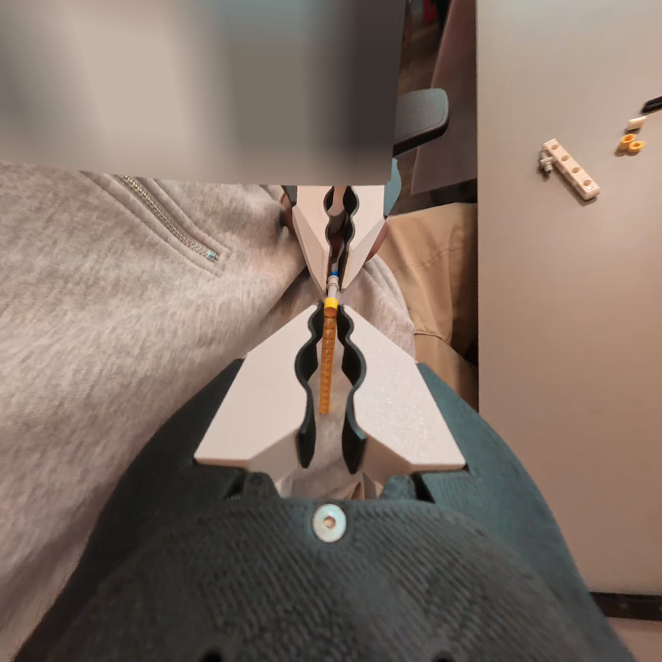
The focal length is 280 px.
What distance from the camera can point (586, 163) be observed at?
0.235 metres

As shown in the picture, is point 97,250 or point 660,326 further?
point 660,326

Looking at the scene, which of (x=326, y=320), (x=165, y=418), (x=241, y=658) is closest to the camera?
(x=241, y=658)

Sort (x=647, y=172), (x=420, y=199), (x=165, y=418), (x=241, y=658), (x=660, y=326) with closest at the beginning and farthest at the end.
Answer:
(x=241, y=658) < (x=165, y=418) < (x=660, y=326) < (x=647, y=172) < (x=420, y=199)

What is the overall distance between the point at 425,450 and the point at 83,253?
0.610ft

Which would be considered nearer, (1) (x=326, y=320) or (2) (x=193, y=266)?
(1) (x=326, y=320)

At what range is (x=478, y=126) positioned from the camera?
296 millimetres

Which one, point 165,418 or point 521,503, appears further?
point 165,418

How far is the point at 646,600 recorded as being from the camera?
0.490ft

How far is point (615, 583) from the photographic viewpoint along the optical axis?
0.525ft

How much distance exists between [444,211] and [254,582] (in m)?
0.381

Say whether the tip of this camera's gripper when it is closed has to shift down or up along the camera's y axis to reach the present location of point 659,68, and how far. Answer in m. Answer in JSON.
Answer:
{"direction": "up", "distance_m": 0.202}

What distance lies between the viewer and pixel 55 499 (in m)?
0.125

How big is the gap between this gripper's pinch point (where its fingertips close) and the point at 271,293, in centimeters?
8.0

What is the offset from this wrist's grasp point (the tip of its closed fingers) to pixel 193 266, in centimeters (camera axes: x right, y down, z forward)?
(-9.3, -2.9, 3.5)

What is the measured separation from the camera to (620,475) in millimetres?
172

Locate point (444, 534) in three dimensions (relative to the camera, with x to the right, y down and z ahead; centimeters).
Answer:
(2.0, 3.6, 4.8)

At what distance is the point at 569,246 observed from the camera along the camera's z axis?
0.731 feet

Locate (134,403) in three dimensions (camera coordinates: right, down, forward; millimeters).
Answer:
(-105, 39, 148)

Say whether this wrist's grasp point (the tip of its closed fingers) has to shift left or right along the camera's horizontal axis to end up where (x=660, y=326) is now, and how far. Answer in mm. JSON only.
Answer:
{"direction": "right", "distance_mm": 217}

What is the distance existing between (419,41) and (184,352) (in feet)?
6.674

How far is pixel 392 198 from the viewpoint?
0.198m

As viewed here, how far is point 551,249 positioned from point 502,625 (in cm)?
26.9

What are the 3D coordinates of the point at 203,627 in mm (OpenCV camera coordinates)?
(-18, 42, 39)

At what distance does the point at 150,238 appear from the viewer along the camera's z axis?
0.560ft

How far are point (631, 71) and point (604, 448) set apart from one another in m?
0.317
